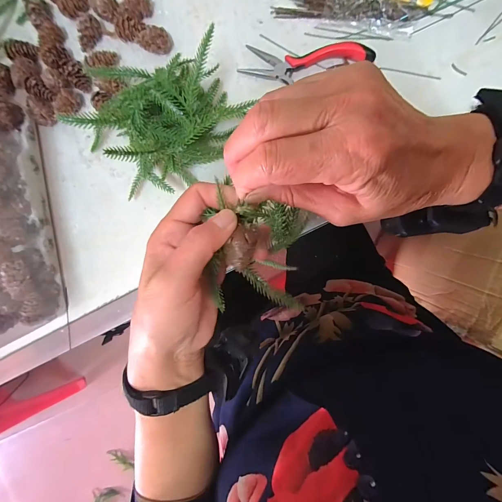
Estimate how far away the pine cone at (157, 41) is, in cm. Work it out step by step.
Endpoints: (136, 40), (172, 40)
Real span ≈ 3.9 cm
Apparent span = 172 - 136 = 36 px
Focal length ≈ 280 px
Depth = focal length × real span / apparent span = 280 × 3.9 / 36 = 30.3 cm
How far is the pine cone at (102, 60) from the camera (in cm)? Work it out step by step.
Endpoints: (84, 60), (119, 58)
Real span ≈ 3.9 cm
Apparent span = √((119 - 84)² + (60 - 58)²) = 35 px
Depth = focal length × real span / apparent span = 280 × 3.9 / 35 = 31.2 cm
